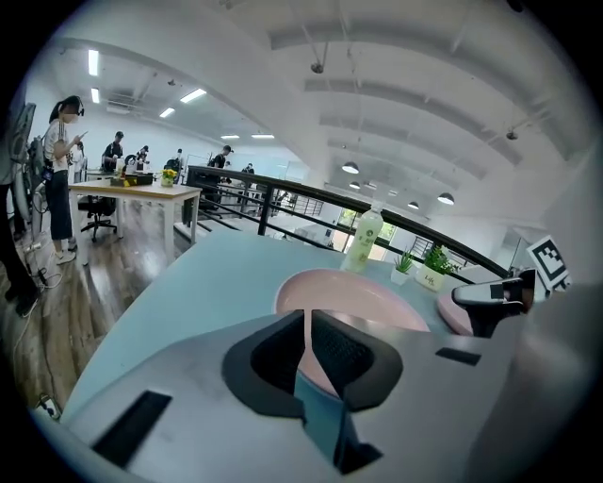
- I need to know which is nearer the camera, the point at (x=382, y=176) or the large plate at (x=363, y=294).
- The large plate at (x=363, y=294) is nearer the lens.
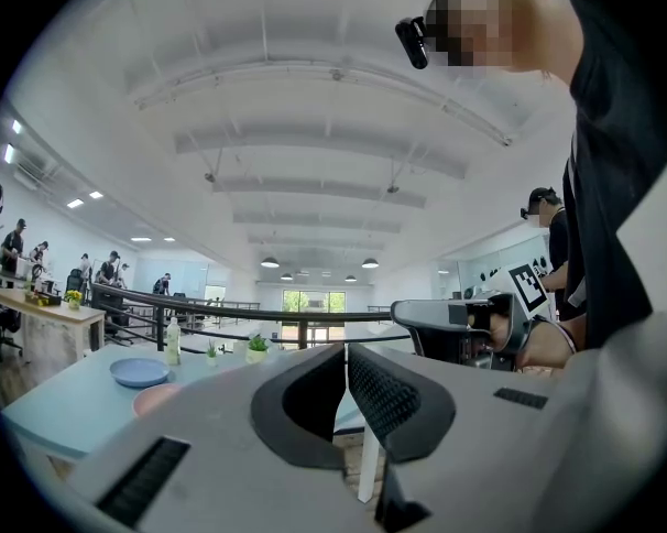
- I need to know which is nearer the camera, the point at (x=286, y=139) or the point at (x=367, y=304).
- The point at (x=286, y=139) is nearer the lens.
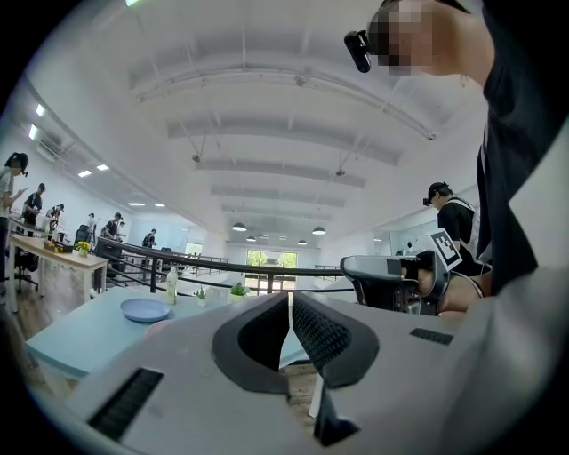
- I need to know which is nearer the camera, the point at (x=276, y=191) or the point at (x=367, y=236).
- The point at (x=367, y=236) is nearer the lens.
